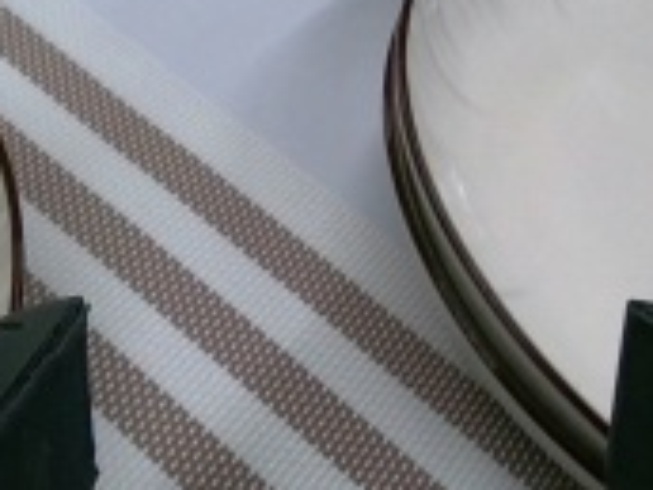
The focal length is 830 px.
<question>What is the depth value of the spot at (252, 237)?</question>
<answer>It's roughly 17.6 cm from the lens.</answer>
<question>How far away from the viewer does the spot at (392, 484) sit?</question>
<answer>15.2 cm, roughly.</answer>
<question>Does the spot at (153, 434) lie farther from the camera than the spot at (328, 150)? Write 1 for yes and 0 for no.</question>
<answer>0</answer>
